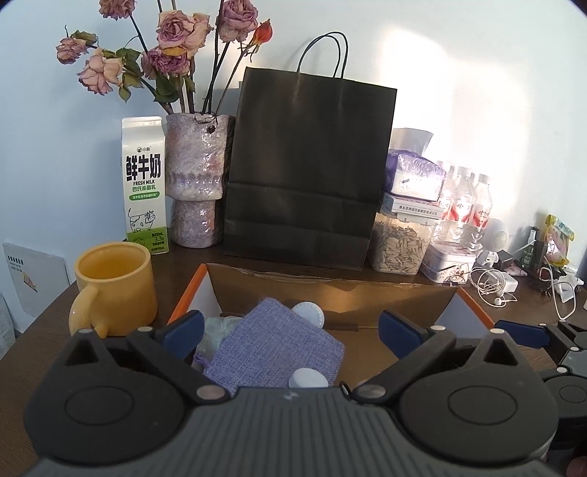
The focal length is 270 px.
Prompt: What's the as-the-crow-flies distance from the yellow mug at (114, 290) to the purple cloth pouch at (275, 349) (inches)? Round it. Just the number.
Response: 7

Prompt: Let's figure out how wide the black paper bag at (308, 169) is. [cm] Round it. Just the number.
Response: 25

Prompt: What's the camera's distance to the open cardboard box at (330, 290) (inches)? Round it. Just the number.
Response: 12

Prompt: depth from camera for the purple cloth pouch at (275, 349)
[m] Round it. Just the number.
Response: 0.21

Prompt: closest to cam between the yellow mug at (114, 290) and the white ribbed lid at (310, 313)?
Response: yellow mug

